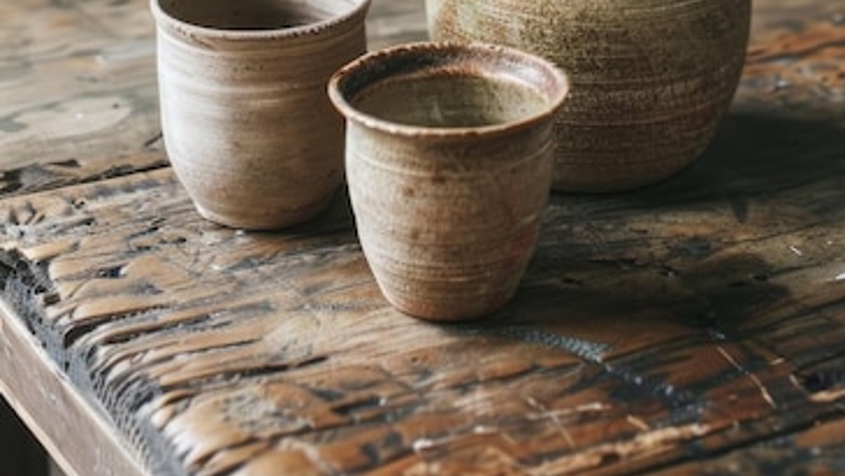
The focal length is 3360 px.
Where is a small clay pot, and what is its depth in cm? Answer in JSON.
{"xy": [449, 170], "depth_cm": 119.4}
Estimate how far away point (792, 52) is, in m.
1.467
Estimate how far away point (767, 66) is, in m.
1.452
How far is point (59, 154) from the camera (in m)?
1.372
